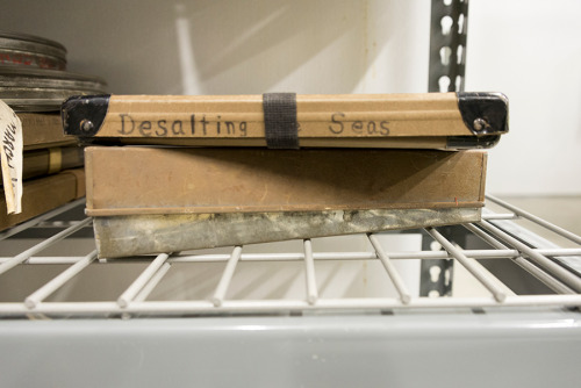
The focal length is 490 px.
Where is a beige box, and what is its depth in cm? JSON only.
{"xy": [295, 114], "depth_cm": 36.5}
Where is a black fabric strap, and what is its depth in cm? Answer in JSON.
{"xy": [280, 120], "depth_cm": 36.6}
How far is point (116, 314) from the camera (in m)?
0.324
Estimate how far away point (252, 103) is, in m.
0.367
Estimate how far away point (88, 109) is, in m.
0.370
